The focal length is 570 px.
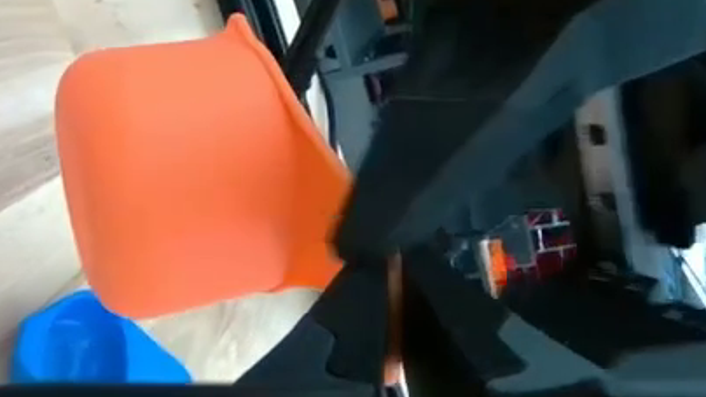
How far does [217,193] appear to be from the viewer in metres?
0.122

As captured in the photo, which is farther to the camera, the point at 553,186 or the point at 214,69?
the point at 553,186

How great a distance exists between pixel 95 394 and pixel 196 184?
89 mm

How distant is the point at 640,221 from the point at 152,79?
12.9 cm

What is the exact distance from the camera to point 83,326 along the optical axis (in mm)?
218

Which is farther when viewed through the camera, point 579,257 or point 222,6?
point 222,6

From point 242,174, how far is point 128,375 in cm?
15.3

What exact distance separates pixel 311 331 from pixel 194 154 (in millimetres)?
63

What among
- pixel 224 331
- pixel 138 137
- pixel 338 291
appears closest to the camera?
pixel 338 291

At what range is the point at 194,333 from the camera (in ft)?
1.040

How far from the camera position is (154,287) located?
0.409 ft

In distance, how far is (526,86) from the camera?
87 millimetres

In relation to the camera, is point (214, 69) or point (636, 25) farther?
point (214, 69)

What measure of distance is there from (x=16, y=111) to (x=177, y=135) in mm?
148

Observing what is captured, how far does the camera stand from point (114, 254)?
0.121 meters

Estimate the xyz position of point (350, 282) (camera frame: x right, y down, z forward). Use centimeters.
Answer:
(-0.1, 1.3, 8.7)

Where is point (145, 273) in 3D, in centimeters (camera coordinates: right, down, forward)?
(-4.6, 1.6, 12.3)

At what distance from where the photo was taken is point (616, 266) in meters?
0.159

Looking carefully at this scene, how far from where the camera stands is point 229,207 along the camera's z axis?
123mm

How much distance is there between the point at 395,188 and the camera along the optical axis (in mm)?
88

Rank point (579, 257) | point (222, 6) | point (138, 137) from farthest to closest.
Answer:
point (222, 6) > point (579, 257) > point (138, 137)

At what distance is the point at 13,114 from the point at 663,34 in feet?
0.752

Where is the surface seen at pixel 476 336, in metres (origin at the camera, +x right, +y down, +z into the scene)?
(0.015, 0.017, 0.070)
